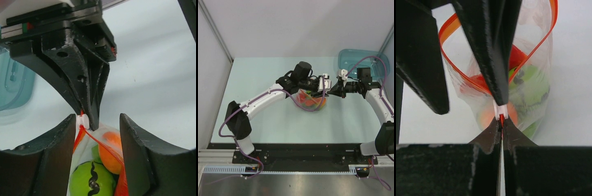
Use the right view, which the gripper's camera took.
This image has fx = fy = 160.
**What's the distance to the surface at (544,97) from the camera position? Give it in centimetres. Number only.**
36.6

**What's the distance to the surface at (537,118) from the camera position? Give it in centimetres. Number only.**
34.7

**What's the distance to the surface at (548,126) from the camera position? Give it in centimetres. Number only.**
34.7

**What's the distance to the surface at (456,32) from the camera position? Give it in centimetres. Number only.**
46.8

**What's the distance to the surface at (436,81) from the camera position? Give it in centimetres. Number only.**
11.6

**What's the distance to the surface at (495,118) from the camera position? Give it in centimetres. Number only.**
12.8

